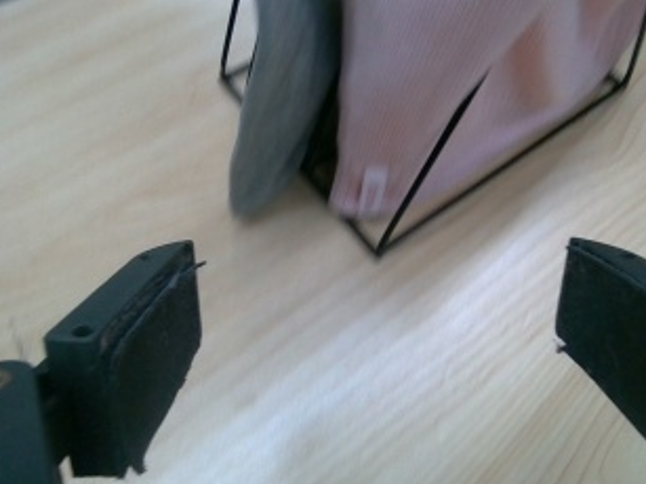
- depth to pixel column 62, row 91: 29.3cm.
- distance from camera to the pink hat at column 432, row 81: 14.7cm.
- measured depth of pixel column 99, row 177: 25.5cm.
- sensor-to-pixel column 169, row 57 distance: 30.3cm.
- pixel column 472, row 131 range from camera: 22.1cm.
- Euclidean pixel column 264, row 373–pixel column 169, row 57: 22.2cm.
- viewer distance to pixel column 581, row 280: 8.9cm.
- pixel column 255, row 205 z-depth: 22.8cm.
